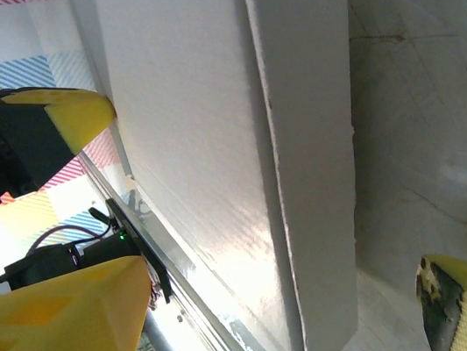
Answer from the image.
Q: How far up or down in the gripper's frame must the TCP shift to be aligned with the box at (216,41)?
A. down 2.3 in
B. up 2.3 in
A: B
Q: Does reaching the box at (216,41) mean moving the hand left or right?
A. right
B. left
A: B
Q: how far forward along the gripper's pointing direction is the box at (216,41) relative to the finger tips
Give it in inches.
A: 0.6 in
